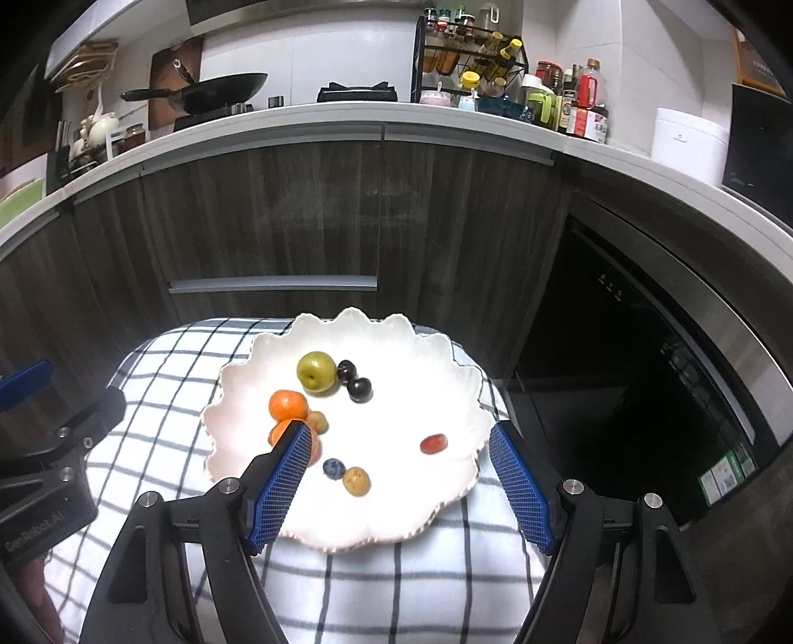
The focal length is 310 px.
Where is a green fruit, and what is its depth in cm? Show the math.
Location: (315, 367)
Edges: (305, 355), (328, 388)
Size in pixels = sqrt((328 - 305)^2 + (388 - 355)^2) = 40 px
Real size ≈ 4.7 cm
Depth = focal length * real size / size in pixels = 310 * 4.7 / 40 = 36.4 cm
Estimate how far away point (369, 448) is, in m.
0.31
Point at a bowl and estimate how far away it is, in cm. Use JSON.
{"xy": [425, 394], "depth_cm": 35.0}
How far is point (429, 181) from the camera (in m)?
0.55
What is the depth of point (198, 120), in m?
0.54
